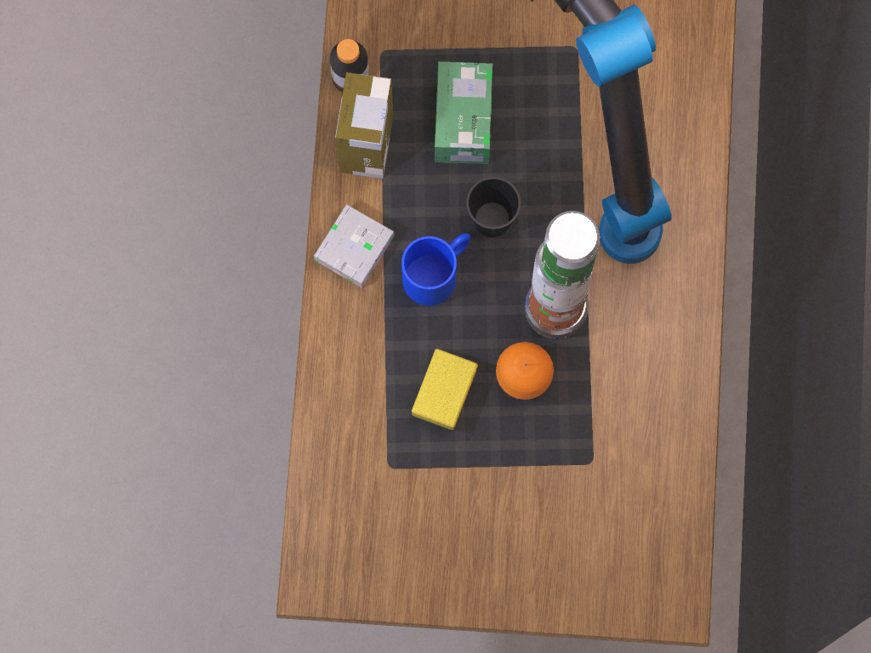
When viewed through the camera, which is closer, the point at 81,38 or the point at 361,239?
the point at 361,239

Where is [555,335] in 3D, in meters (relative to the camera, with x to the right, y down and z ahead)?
(0.161, 0.012, 3.330)

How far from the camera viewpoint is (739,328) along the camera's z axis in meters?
4.008

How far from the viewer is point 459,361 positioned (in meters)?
3.317

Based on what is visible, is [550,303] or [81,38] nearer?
[550,303]

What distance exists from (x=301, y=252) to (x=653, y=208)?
942 millimetres

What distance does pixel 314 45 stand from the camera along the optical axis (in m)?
4.120

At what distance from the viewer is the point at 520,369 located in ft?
10.741

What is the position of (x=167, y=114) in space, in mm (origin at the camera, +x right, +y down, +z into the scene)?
(-443, -351, 4092)

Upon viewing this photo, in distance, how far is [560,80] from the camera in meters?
3.441

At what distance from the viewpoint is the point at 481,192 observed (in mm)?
3352

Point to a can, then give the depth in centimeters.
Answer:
[570,248], 299.4 centimeters

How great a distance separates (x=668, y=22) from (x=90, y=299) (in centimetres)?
111.6

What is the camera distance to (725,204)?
340.0 cm

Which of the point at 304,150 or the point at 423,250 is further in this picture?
the point at 304,150

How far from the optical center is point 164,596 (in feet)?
12.821

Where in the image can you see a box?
(364, 125)

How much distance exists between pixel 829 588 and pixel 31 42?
180.7cm

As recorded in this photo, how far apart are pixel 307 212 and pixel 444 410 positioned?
839 mm
